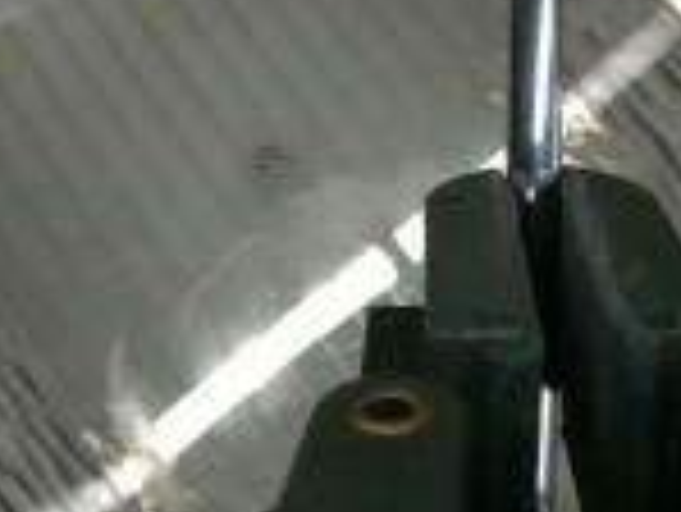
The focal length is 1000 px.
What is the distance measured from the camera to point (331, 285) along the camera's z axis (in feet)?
0.81

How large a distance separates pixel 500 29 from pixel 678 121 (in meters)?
0.05

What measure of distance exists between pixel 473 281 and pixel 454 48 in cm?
18.5

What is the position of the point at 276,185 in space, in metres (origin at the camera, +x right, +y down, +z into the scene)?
(-0.016, -0.018, 0.256)

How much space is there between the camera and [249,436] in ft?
0.80

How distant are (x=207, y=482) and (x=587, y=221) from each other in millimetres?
170

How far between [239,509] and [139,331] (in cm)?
5.0

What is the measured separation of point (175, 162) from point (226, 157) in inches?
0.51

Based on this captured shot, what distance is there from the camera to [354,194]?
0.25 metres

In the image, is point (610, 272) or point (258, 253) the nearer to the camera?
point (610, 272)

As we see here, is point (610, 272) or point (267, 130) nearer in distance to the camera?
point (610, 272)

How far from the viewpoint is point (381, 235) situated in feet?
0.82

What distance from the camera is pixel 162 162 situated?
0.26m

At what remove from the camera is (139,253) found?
256 mm

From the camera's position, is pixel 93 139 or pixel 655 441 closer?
pixel 655 441

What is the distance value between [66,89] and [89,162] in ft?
0.07

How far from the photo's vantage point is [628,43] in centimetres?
24.9

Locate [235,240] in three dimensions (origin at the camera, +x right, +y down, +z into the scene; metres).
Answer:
(-0.026, -0.004, 0.254)

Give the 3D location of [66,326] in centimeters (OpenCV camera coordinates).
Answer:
(-6.6, 1.7, 25.4)

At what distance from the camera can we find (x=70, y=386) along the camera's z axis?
0.25 m

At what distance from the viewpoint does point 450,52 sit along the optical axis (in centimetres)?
25.8
